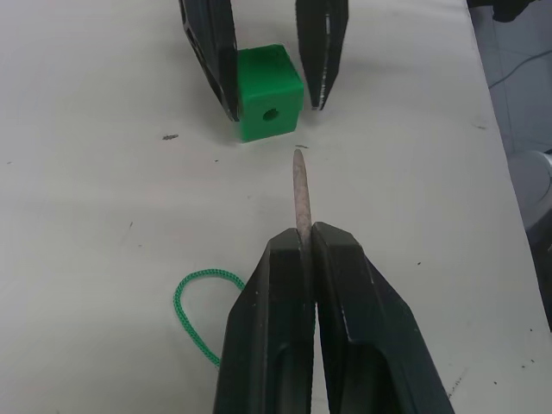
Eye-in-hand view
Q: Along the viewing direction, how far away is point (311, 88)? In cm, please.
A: 15.5 cm
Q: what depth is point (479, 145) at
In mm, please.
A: 176 mm
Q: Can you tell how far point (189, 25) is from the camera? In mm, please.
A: 132 mm
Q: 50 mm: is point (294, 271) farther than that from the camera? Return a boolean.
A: true
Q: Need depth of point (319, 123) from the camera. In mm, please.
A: 172 mm
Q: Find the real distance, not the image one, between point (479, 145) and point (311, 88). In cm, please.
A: 9.5 cm
